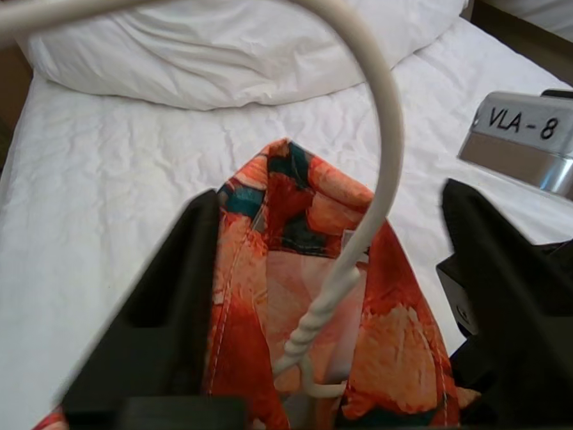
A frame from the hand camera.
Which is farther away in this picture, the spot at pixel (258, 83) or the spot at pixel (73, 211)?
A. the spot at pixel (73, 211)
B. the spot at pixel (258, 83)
B. the spot at pixel (258, 83)

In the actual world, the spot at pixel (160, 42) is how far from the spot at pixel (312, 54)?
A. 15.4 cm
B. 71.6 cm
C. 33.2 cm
C. 33.2 cm

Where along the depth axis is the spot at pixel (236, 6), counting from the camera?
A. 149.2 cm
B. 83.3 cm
B. 83.3 cm

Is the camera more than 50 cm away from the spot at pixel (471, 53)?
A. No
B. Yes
B. Yes

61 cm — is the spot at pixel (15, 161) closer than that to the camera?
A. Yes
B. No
B. No

